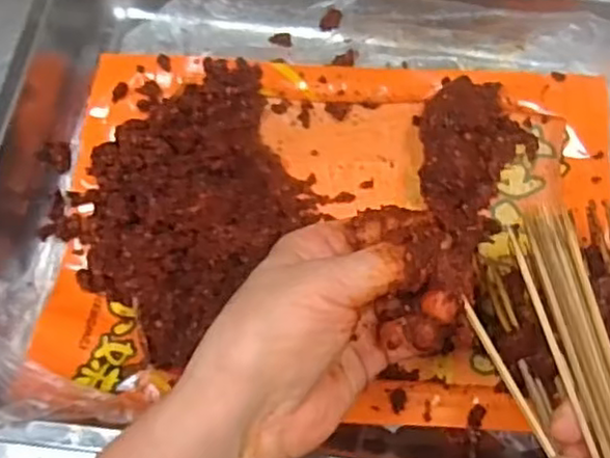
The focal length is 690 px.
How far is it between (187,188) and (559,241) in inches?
8.60

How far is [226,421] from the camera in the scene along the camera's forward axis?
26.3 centimetres

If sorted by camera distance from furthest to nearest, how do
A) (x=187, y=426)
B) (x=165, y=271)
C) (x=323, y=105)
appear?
(x=323, y=105) > (x=165, y=271) > (x=187, y=426)

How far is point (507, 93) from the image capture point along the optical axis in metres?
0.41

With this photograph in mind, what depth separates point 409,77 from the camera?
0.43 metres

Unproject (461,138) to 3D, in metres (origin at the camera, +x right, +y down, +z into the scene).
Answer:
(0.093, -0.054, 0.398)

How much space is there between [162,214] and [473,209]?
0.17 meters

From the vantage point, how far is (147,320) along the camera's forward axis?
396mm

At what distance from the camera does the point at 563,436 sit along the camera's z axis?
277mm

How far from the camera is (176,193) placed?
409 mm

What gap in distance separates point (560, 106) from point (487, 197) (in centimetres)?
7.3

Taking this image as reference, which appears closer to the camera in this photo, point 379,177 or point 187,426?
point 187,426

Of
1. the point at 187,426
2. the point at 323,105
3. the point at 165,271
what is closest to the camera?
the point at 187,426

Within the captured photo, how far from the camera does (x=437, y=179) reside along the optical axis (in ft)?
1.29

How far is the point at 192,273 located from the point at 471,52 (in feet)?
0.72

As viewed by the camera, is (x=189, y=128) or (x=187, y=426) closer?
(x=187, y=426)

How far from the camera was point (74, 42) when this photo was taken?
45.4 centimetres

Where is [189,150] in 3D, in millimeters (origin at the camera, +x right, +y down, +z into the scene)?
(-63, -47, 416)

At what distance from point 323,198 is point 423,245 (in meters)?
0.15

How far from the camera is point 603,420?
26.6 cm

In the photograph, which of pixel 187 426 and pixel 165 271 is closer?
pixel 187 426

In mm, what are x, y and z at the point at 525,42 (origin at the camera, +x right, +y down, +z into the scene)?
(140, -119, 416)
